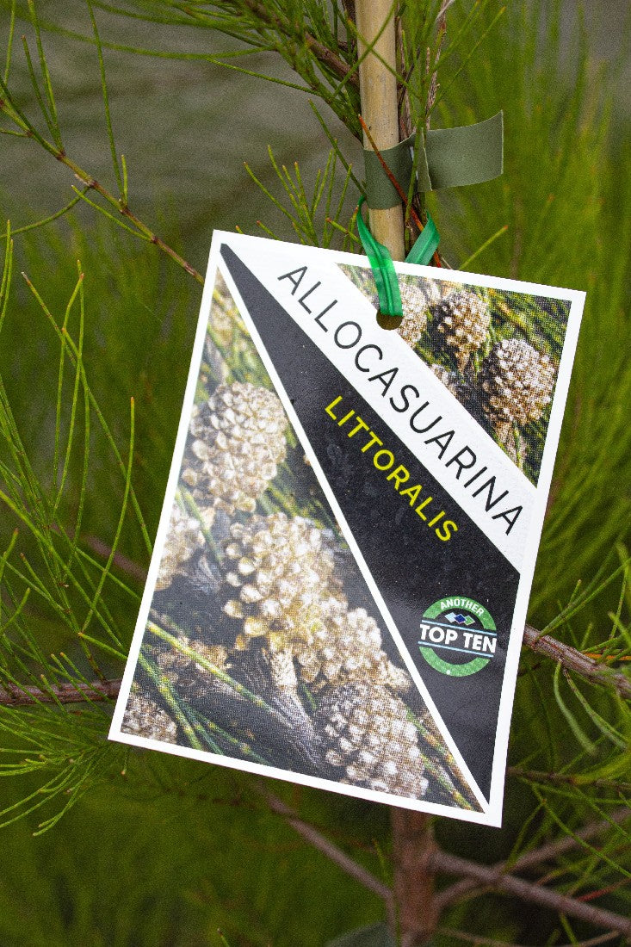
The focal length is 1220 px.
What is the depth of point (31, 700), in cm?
30.0
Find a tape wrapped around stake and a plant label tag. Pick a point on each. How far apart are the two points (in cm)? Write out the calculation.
Tape wrapped around stake: pixel (436, 161), depth ≈ 28.3 cm
Plant label tag: pixel (351, 526), depth ≈ 27.9 cm
Offset in the image plane ≈ 8.7 cm
Depth offset = 28.3 − 27.9 = 0.4 cm
Distance = √(offset in the image plane² + depth offset²) = √(8.7² + 0.4²) = 8.7 cm
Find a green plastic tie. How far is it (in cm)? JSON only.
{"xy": [387, 266], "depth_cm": 27.7}
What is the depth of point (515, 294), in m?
0.281
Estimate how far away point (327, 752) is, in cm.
27.7
